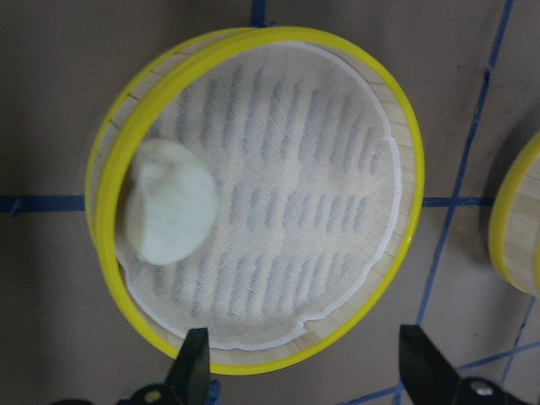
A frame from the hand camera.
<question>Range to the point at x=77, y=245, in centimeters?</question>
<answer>Depth: 24.8 cm.</answer>
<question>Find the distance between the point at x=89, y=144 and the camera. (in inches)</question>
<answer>Somewhere near 9.1 in.</answer>
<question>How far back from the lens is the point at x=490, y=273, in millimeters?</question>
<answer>Looks like 485 mm.</answer>
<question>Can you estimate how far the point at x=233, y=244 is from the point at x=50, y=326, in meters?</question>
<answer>It comes to 0.132 m.</answer>
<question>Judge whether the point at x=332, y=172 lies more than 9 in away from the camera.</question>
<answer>yep</answer>
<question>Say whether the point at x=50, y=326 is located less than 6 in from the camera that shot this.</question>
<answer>nope</answer>
